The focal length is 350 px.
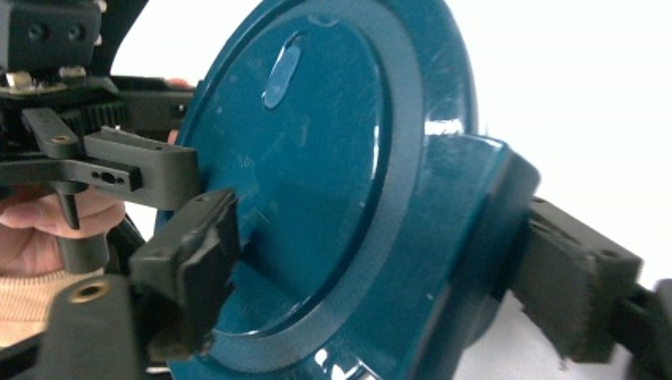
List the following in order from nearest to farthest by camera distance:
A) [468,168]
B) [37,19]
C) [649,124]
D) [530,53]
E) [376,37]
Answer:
[468,168], [376,37], [649,124], [530,53], [37,19]

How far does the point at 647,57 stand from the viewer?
0.345 feet

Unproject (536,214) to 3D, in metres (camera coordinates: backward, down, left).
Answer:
(-0.072, 0.005, -0.042)

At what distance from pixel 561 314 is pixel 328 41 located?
0.08m

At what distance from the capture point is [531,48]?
13.0 centimetres

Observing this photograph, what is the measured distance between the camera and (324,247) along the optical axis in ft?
0.24

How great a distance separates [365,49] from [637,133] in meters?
0.09

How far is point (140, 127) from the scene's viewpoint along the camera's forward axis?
0.601ft

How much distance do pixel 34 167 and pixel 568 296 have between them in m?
0.16

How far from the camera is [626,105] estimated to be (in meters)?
0.11

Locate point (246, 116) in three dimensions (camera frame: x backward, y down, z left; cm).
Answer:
(-12.1, -2.6, 3.1)

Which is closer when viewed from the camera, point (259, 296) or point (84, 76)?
point (259, 296)

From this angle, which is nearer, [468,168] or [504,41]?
[468,168]

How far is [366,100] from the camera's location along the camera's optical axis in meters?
0.08

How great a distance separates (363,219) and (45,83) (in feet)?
0.62

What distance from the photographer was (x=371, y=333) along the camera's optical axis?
6.1cm

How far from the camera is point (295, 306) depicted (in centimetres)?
8.1
